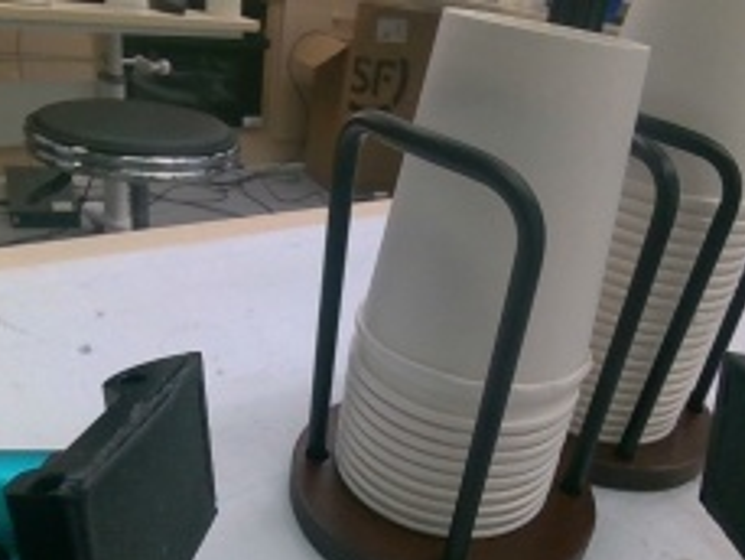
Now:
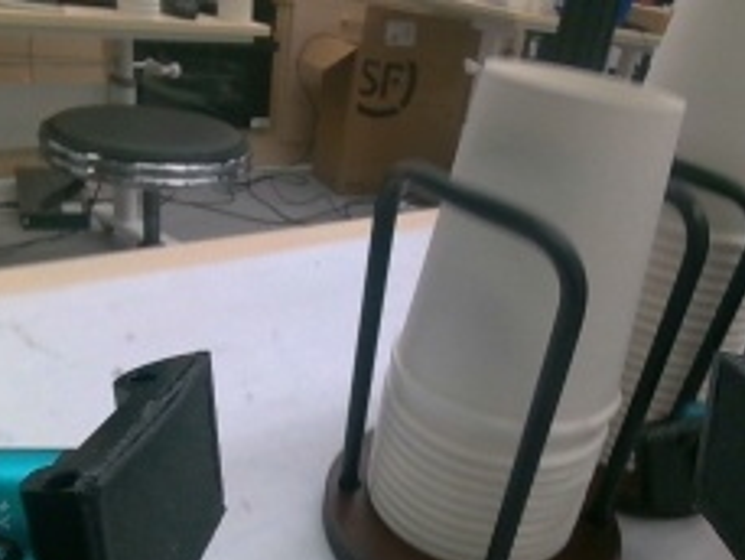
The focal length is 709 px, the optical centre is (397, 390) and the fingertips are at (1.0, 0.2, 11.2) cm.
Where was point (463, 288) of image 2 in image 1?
[426, 244]
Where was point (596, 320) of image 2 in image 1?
[561, 275]
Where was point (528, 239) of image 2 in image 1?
[484, 182]
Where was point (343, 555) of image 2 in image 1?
[309, 526]
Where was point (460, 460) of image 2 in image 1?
[424, 423]
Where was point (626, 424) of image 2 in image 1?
[597, 393]
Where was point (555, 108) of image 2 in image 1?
[515, 47]
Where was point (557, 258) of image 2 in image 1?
[513, 199]
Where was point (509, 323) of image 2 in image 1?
[470, 277]
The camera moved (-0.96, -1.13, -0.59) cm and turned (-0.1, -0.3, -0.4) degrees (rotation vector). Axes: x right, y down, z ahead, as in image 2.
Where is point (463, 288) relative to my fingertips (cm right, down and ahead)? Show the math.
Same point in image 1: (426, 244)
Lens distortion: small
Without the rotation = (426, 244) rotated by (0.1, 0.3, 0.4) degrees = (431, 243)
Shift in y = 243 - 288 = -45 px
Pixels from centre = 243 - 390 = -147 px
Depth = (focal length × move down - pixels from centre × move ahead) / shift = (709 × (-1.13) - (-147) × (-0.59)) / (-45) = (-801.17 - 86.73) / (-45) = -887.9 / (-45) = 19.7 cm
Right of the camera = (x - centre x) × depth / focal length = (463 - 397) × 19.7 / 709 = 1.8 cm
Down from the camera = (y - centre y) × depth / focal length = (288 - 390) × 19.7 / 709 = -2.8 cm
Offset = (right, down, depth) - fingertips = (1.8, -2.8, 19.7) - (1.0, 0.2, 11.2) = (0.8, -3.0, 8.5) cm
Is that point where the fingertips would close? no
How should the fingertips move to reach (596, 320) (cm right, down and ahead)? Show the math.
Same point in image 1: (561, 275)
Lens distortion: small
Without the rotation = (561, 275) rotated by (0.1, 0.3, 0.4) degrees = (566, 275)
Shift in y = 275 - 320 = -45 px
Pixels from centre = 275 - 390 = -115 px
Depth = (focal length × move down - pixels from centre × move ahead) / shift = (709 × (-1.13) - (-115) × (-0.59)) / (-45) = (-801.17 - 67.85) / (-45) = -869.02 / (-45) = 19.3 cm
Right of the camera = (x - centre x) × depth / focal length = (596 - 397) × 19.3 / 709 = 5.4 cm
Down from the camera = (y - centre y) × depth / focal length = (320 - 390) × 19.3 / 709 = -1.9 cm
Offset = (right, down, depth) - fingertips = (5.4, -1.9, 19.3) - (1.0, 0.2, 11.2) = (4.4, -2.1, 8.1) cm
Is that point where the fingertips would close? no
